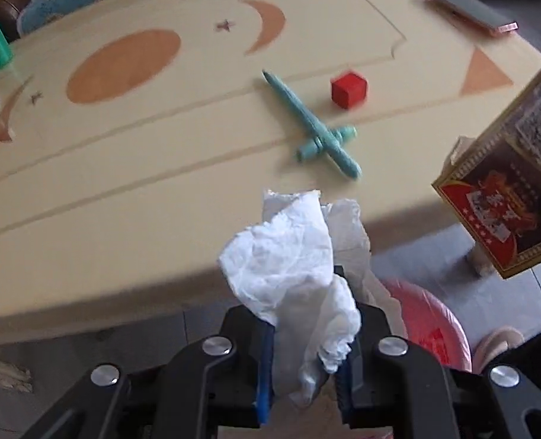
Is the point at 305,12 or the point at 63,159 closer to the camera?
the point at 63,159

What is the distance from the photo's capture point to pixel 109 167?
1.305ft

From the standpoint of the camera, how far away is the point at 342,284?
0.091 metres

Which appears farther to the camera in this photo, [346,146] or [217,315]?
[217,315]

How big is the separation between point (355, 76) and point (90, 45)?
524 millimetres

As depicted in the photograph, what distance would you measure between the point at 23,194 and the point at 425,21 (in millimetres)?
637

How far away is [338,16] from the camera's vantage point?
49.9 centimetres

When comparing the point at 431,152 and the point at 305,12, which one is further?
the point at 305,12

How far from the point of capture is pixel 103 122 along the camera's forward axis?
0.444 m

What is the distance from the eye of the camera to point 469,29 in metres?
0.449

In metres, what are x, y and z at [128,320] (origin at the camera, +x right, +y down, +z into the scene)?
(-0.149, 0.108, 0.352)

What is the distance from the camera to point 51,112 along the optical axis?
1.594 feet

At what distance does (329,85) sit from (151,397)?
0.408m

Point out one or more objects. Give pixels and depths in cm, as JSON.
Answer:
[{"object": "crumpled white tissue", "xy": [294, 284], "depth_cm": 9.1}, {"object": "red cube", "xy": [349, 90], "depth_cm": 36.5}, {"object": "phone", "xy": [472, 9], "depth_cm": 45.2}, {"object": "teal toy sword", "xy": [315, 130], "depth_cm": 35.9}, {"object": "cream table", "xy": [131, 166], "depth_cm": 39.3}]

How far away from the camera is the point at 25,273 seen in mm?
340

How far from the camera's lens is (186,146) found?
0.395 m

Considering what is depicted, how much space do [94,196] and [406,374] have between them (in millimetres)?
389

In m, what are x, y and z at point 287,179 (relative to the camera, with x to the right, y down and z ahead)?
(0.016, -0.038, 0.350)
